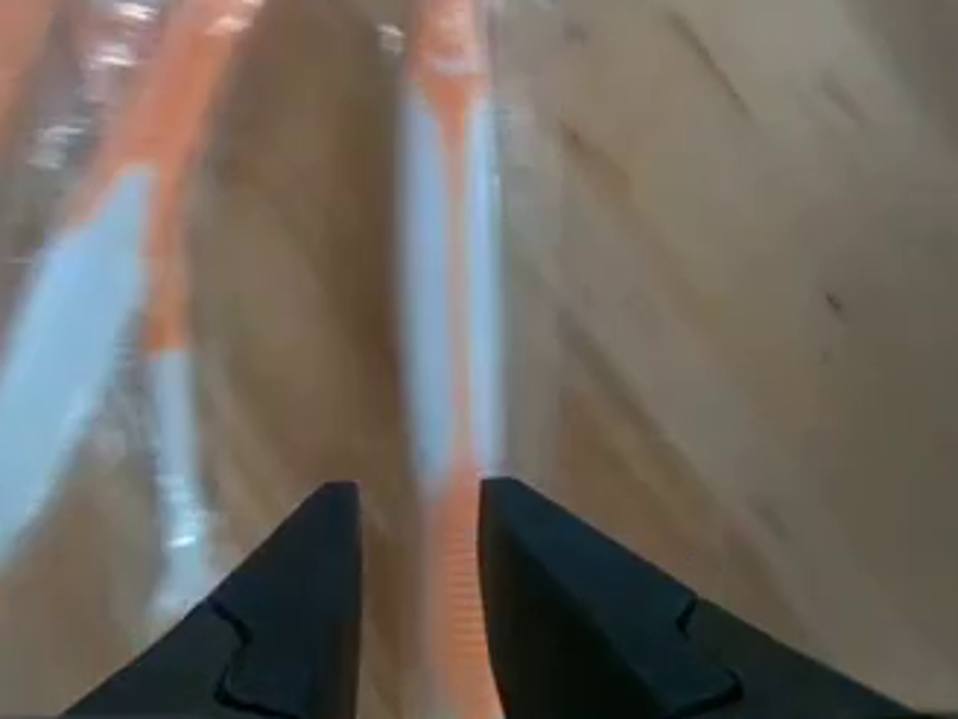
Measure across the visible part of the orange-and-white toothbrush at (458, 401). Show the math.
Actual size ~ 1.3 cm
Edge pixels: (411, 403), (501, 401)
Size in the image = sqrt((501 - 411)**2 + (403 - 401)**2) = 90 px
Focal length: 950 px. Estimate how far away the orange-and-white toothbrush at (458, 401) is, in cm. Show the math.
Depth = focal length * actual size / size in the image = 950 * 1.3 / 90 = 13.7 cm
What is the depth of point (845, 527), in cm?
14.1
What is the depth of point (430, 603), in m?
0.141
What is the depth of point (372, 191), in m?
0.141
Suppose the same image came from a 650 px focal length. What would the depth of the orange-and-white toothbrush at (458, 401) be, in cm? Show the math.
Depth = focal length * actual size / size in the image = 650 * 1.3 / 90 = 9.4 cm
